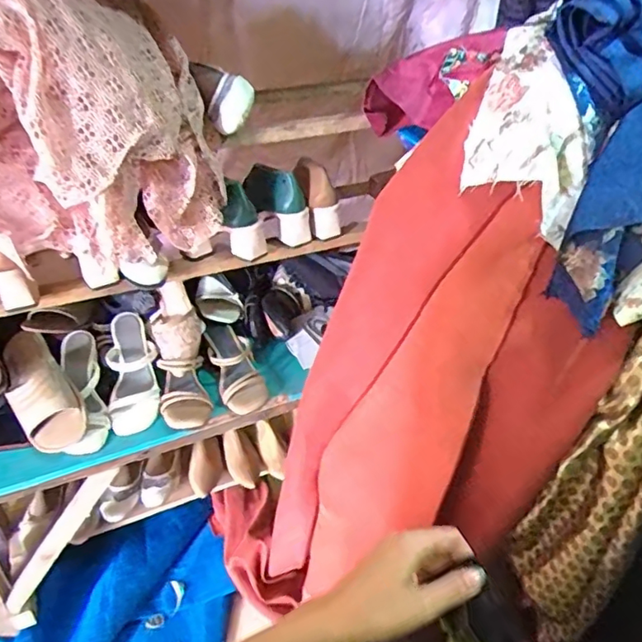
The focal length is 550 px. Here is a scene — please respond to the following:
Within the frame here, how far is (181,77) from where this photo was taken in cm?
73.9

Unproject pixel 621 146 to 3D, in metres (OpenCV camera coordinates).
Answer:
(0.364, -0.211, 0.662)

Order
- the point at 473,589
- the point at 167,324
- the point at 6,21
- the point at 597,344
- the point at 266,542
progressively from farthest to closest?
the point at 266,542 > the point at 167,324 > the point at 597,344 > the point at 6,21 > the point at 473,589

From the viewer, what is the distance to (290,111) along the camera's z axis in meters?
1.050

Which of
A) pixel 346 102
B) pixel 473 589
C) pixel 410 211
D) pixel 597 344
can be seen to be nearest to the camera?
pixel 473 589

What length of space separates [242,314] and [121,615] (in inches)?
29.12

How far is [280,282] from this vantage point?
1.157m

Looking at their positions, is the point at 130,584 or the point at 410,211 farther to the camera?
the point at 130,584

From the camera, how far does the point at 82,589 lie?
1219 millimetres

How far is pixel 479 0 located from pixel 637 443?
3.760 ft

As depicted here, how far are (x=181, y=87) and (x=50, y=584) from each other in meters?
1.099

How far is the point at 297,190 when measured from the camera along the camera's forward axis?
3.023 ft

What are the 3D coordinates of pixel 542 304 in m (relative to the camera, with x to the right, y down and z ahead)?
(0.299, -0.022, 0.737)

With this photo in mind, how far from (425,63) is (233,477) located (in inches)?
38.24

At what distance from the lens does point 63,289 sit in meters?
0.856

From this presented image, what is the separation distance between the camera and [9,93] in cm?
62.2

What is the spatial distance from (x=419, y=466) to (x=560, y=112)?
53.7 centimetres

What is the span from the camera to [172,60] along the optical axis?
2.393 feet

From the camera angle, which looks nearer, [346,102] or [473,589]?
[473,589]

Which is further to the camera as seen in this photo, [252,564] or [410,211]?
[252,564]

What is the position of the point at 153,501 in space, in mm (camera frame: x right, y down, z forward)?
(-375, 403, 1220)

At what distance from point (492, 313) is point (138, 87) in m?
0.552

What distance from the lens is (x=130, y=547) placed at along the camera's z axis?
1.298 meters
